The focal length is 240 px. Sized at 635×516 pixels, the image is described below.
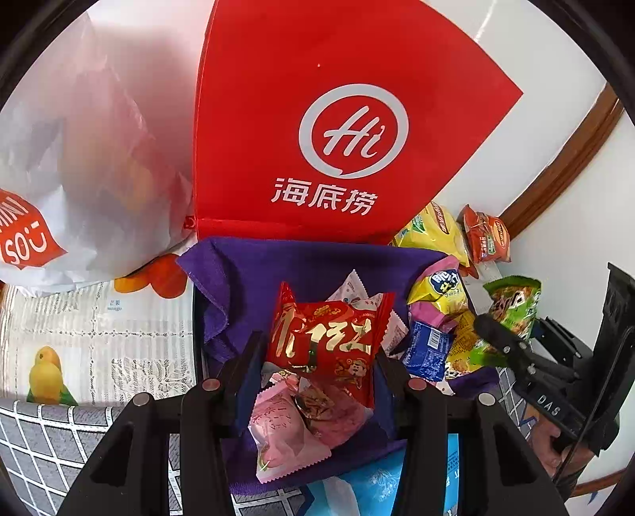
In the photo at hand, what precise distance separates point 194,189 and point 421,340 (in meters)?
0.249

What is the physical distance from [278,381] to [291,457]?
6.6 centimetres

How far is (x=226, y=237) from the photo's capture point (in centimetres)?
21.1

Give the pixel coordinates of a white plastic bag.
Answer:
(79, 158)

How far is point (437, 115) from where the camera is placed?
0.450 ft

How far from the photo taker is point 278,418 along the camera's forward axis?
150 mm

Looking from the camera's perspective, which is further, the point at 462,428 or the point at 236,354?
the point at 236,354

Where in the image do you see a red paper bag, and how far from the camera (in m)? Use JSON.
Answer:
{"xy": [337, 131], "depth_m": 0.150}

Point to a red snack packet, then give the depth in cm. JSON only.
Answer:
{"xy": [327, 337], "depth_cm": 9.9}

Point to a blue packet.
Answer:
(377, 488)

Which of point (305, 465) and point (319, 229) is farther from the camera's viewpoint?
point (319, 229)

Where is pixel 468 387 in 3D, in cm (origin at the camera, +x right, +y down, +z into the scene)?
(19.6, 14.1, 23.9)

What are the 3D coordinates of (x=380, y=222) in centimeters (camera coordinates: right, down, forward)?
(7.0, -5.6, 24.5)

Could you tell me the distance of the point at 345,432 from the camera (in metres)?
0.144

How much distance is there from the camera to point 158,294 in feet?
0.650

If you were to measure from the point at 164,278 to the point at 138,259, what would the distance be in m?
0.033

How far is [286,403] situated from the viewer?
164mm

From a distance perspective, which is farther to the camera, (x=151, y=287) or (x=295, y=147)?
(x=151, y=287)

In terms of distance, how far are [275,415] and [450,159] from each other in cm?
25.4

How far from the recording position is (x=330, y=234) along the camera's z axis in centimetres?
24.8

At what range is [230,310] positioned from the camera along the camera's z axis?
0.683 feet
